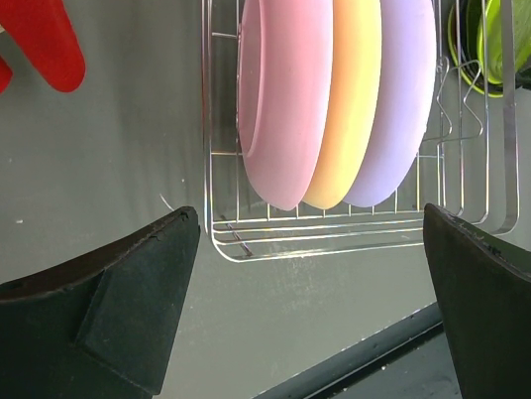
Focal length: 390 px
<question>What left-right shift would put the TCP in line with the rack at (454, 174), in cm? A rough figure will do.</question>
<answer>19 cm to the right.</answer>
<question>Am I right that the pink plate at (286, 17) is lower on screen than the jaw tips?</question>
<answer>No.</answer>
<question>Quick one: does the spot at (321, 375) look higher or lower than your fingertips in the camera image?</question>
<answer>The spot at (321, 375) is lower in the camera image.</answer>
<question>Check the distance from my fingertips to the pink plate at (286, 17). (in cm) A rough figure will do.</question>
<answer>Distance is 11 cm.</answer>
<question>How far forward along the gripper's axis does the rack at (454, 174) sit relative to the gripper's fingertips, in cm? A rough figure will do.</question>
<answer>23 cm in the pointing direction.</answer>
